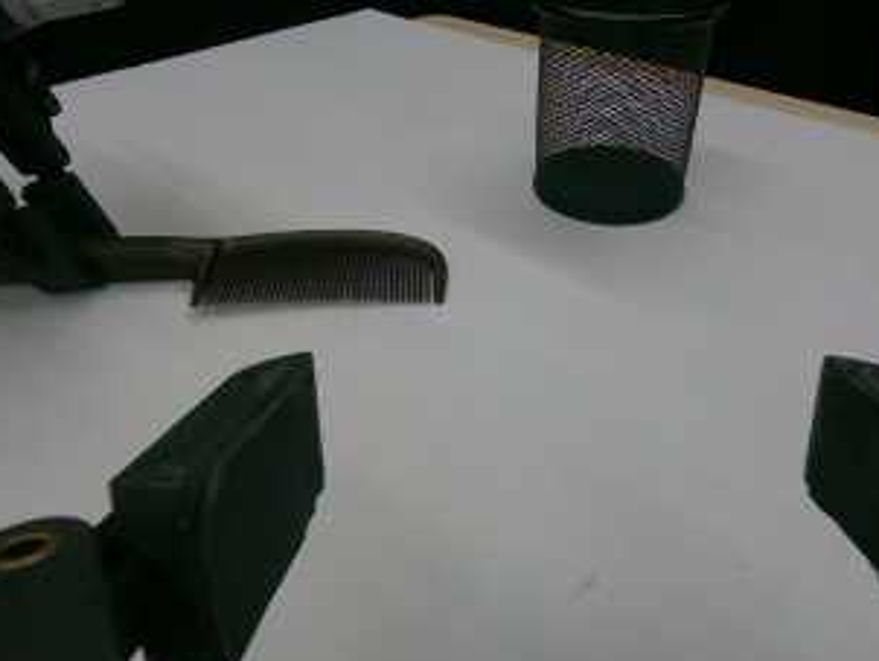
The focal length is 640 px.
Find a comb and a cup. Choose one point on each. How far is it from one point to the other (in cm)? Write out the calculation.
Comb: at (298, 266), depth ≈ 28.3 cm
Cup: at (624, 48), depth ≈ 26.6 cm
Difference across the image ≈ 16.9 cm
Depth difference = 28.3 - 26.6 = 1.7 cm
Straight-line distance = sqrt(difference across the image^2 + depth difference^2) = sqrt(16.9^2 + 1.7^2) = 17.0 cm
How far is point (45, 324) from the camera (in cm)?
26.2
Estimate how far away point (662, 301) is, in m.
0.277
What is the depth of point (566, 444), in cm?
21.6
